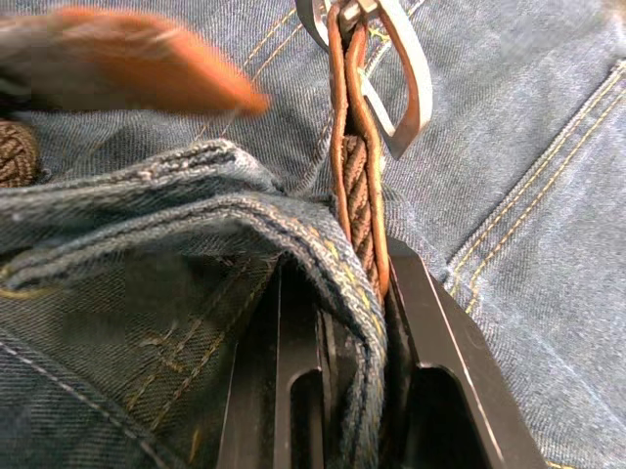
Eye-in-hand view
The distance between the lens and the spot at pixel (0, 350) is 0.089 meters.
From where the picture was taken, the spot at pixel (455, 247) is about 0.121 meters away.
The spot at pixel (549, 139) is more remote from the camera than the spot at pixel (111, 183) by 0.087 meters.
